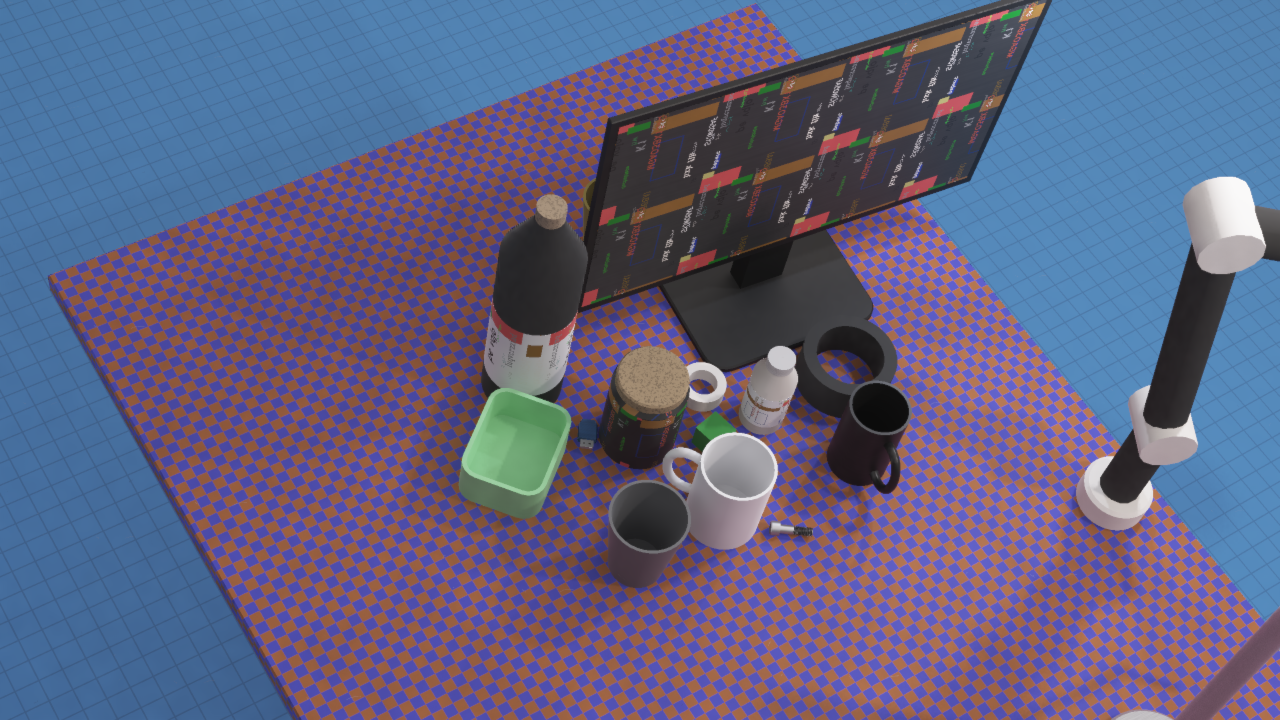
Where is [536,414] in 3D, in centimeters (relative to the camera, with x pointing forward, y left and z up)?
(209.6, 11.0, -5.8)

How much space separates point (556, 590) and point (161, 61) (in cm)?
157.7

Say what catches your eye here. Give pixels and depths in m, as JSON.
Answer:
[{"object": "jar", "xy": [644, 407], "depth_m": 2.004}, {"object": "monitor", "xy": [793, 176], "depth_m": 2.069}]

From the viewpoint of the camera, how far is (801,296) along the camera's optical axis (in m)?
2.25

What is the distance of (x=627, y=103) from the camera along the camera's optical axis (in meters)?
2.38

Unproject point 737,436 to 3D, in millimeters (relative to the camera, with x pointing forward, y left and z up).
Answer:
(2024, -100, -78)

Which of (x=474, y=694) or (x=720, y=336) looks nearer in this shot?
(x=474, y=694)

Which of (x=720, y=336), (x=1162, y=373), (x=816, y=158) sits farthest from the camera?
(x=720, y=336)

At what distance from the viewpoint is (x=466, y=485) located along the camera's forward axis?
6.684 ft

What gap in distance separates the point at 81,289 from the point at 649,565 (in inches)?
27.16

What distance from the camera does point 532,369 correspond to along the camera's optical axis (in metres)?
2.05

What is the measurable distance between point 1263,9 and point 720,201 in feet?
6.61

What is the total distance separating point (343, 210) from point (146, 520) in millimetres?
761

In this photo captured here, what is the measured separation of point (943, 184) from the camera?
2.25 m

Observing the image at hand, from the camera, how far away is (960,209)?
3.30 meters

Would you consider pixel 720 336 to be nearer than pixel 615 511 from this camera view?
No

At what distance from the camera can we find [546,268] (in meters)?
1.92

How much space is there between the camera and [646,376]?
2.02 meters
